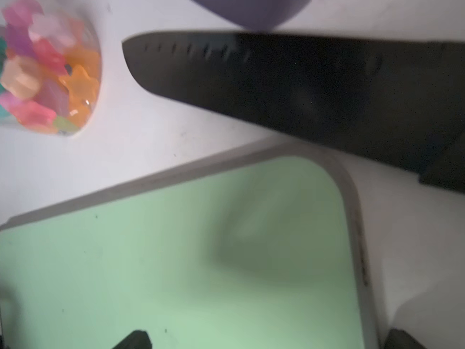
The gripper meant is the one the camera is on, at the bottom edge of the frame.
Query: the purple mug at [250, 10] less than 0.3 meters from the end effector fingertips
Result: Yep.
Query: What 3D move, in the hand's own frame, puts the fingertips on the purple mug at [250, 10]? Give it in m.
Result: 0.01 meters to the left / 0.11 meters up / 0.07 meters forward.
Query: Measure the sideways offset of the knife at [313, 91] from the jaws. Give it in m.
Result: 0.02 meters to the right.
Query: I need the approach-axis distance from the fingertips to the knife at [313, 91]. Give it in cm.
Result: Around 5 centimeters.
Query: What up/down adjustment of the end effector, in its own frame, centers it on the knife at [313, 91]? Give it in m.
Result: 0.08 meters up.
